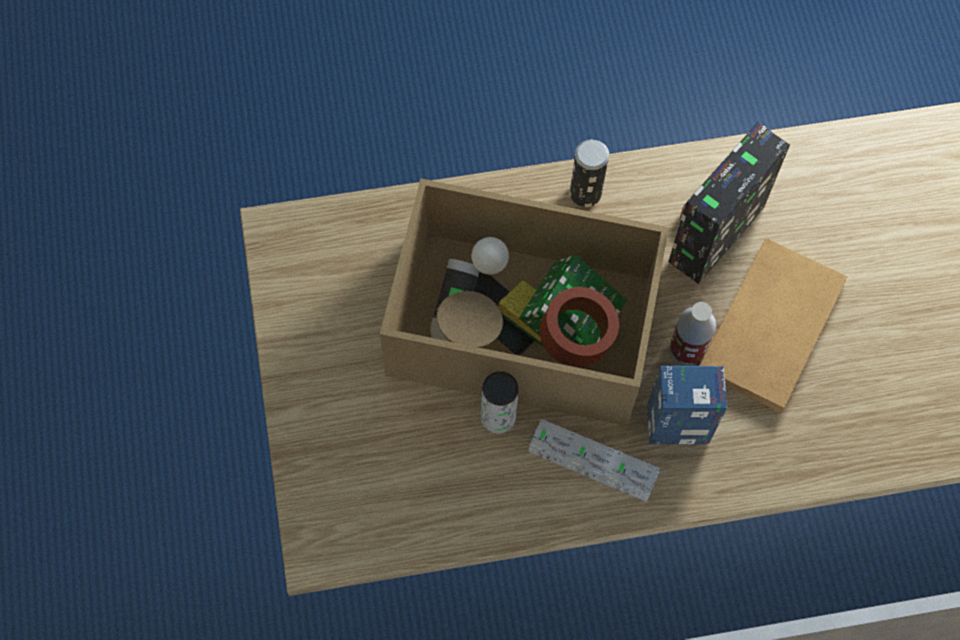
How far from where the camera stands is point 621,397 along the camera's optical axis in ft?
6.98

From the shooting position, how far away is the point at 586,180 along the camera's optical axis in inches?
90.26

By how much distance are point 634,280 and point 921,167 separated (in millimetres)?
528

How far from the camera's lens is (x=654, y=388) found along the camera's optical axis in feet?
7.09

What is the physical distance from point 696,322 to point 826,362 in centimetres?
26.7

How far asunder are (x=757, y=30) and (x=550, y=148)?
22.97 inches

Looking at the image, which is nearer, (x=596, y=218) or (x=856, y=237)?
(x=596, y=218)

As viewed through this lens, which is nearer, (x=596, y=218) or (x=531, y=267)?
(x=596, y=218)

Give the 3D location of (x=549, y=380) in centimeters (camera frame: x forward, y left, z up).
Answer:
(212.8, -10.1, -8.8)

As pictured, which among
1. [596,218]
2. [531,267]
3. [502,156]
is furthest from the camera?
[502,156]

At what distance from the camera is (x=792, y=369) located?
2249mm

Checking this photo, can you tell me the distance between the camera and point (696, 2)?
3434mm

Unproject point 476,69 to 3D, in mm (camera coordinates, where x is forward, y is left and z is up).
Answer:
(3354, 8, 575)

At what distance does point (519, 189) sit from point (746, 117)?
3.600ft

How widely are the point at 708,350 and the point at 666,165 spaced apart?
34.1 cm

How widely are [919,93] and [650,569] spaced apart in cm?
129.2

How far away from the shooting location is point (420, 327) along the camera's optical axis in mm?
2289

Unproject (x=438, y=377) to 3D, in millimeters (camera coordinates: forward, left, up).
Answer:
(2216, 63, -87)

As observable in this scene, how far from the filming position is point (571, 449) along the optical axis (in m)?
2.18

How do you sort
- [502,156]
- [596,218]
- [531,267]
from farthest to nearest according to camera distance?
1. [502,156]
2. [531,267]
3. [596,218]

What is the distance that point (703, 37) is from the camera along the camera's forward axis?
339.6 centimetres

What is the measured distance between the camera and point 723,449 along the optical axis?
7.283ft

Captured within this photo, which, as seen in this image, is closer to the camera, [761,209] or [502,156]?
[761,209]
